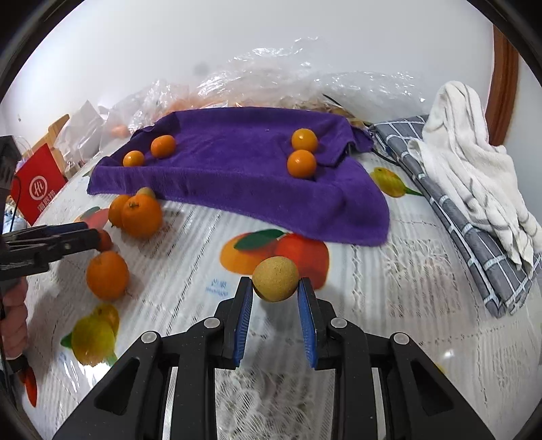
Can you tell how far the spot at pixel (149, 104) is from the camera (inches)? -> 13.0
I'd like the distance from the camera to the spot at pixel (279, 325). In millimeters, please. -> 123
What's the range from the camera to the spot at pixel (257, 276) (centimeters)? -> 11.1
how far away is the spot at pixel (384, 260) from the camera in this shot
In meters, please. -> 0.151
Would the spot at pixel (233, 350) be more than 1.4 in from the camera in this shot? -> yes
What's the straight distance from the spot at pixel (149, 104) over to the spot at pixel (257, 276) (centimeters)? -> 45.5
